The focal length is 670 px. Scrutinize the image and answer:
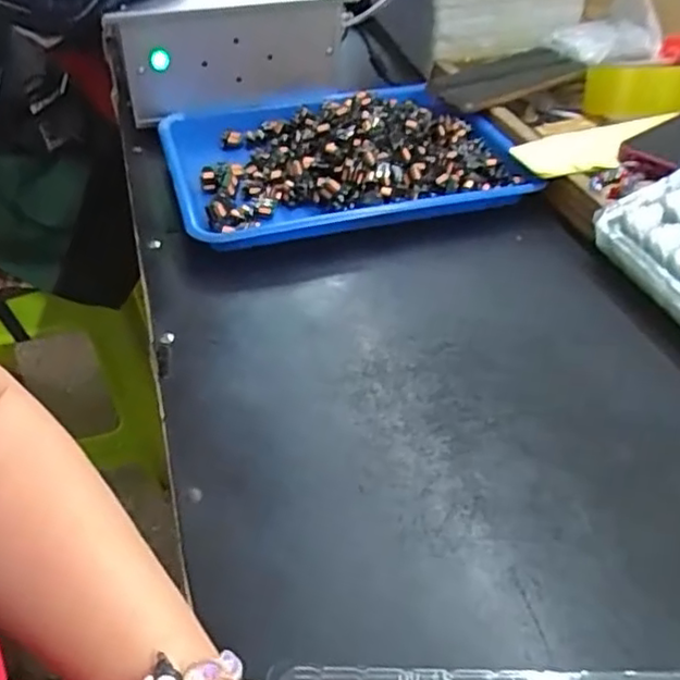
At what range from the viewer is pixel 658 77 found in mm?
724

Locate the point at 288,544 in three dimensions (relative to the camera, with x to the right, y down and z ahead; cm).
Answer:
(-2.9, 11.2, 36.9)

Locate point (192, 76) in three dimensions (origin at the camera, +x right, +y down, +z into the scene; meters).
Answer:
(-0.158, -0.279, 0.706)

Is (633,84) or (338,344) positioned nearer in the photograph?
(338,344)

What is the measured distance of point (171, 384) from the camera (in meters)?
0.459

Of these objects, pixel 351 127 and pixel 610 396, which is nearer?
pixel 610 396

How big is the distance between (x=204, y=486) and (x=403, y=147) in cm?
39.7

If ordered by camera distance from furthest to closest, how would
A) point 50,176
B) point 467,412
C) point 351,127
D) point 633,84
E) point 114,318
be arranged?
point 114,318, point 50,176, point 633,84, point 351,127, point 467,412

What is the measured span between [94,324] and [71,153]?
0.805 ft

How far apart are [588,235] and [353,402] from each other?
0.283 m

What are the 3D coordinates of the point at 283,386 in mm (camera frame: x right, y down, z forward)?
(-40, 32, 464)

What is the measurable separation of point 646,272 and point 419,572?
0.303 metres

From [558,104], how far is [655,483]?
0.513 metres

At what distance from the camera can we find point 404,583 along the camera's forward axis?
1.163 ft

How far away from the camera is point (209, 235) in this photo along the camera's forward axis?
552 mm

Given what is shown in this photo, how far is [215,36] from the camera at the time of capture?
686 mm

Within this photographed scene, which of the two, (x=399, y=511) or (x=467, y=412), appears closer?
(x=399, y=511)

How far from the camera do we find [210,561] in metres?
0.354

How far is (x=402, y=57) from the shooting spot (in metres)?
0.931

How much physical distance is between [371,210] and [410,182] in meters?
0.063

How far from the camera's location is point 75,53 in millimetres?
1109

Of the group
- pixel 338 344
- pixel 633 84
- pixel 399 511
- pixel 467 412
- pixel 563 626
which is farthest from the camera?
pixel 633 84

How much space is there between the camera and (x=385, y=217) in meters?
0.597
